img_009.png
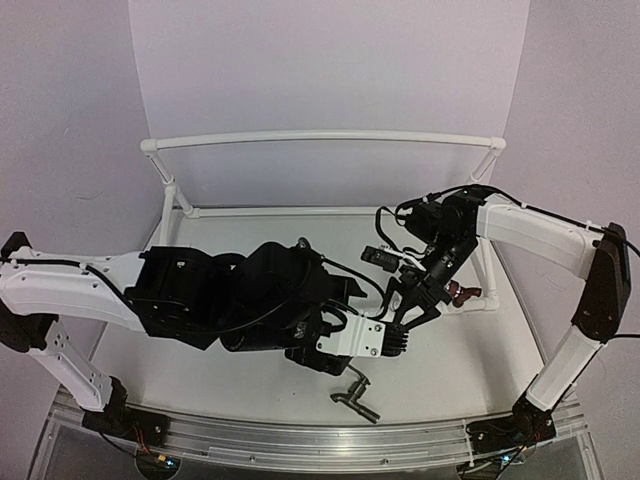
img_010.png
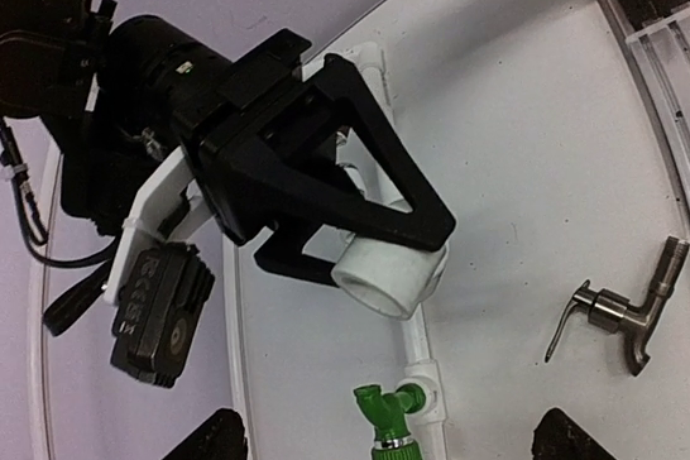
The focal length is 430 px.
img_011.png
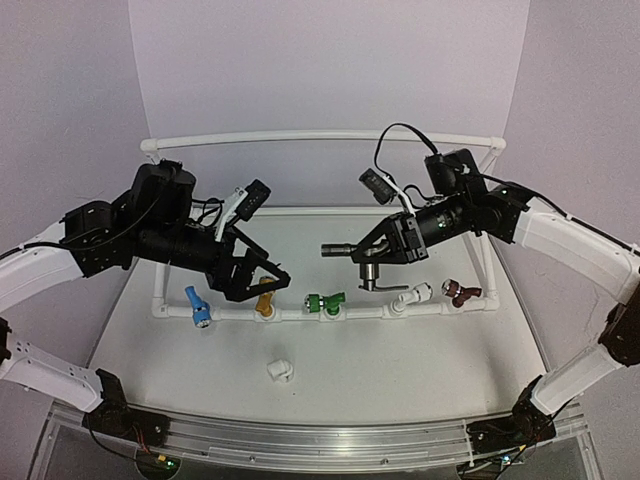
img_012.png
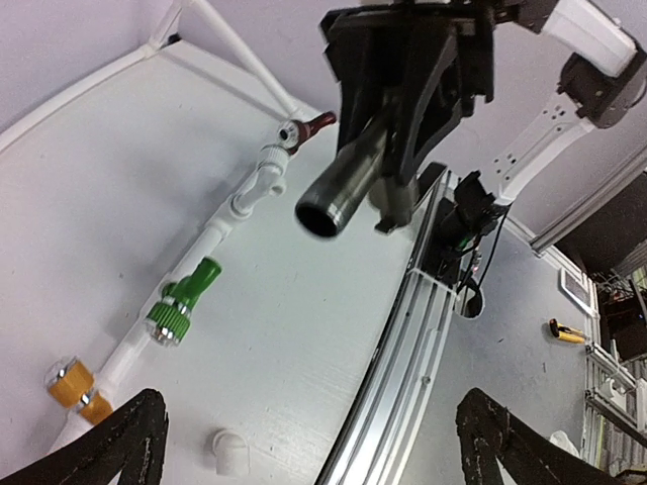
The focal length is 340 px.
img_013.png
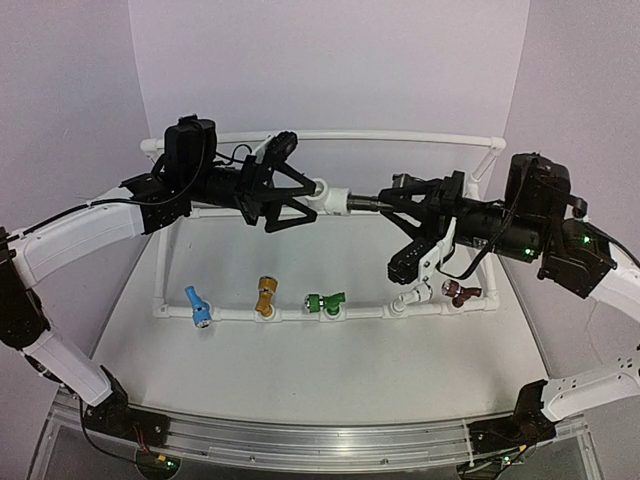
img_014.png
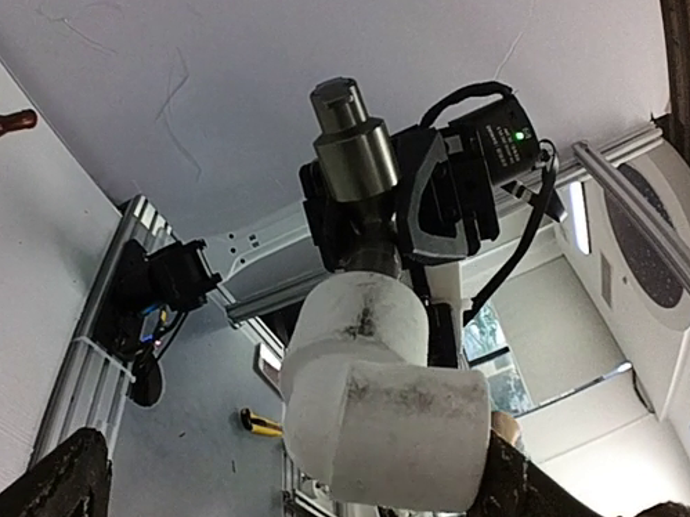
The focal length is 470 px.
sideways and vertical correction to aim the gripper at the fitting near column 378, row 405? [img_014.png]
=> 1.6cm to the right, 1.9cm up.
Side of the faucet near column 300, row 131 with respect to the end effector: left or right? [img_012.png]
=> Left.
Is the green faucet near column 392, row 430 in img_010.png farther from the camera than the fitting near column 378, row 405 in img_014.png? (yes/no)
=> Yes.
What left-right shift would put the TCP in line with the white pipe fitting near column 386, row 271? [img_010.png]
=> 0.3cm to the left.
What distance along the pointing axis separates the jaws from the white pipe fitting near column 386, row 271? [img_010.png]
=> 6.1cm.
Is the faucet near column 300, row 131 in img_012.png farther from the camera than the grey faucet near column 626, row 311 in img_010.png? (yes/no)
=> Yes.
